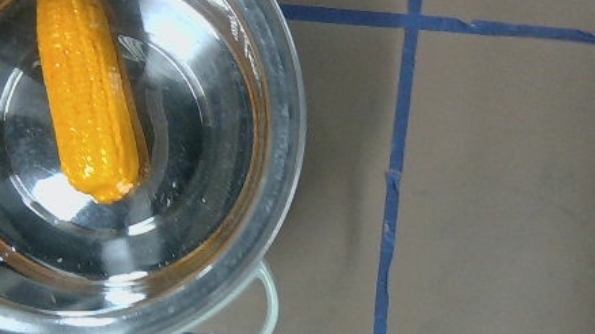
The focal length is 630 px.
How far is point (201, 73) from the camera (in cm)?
40.2
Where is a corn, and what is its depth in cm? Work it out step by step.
Pixel: (99, 135)
Opposite edges: (46, 92), (124, 74)
Span in the image = sqrt((124 - 46)^2 + (92 - 74)^2) = 80 px
Physical span ≈ 4.4 cm
Distance from the camera = focal length * physical span / span in the image = 630 * 4.4 / 80 = 34.6 cm
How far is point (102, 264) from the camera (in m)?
0.419
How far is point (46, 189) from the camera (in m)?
0.414
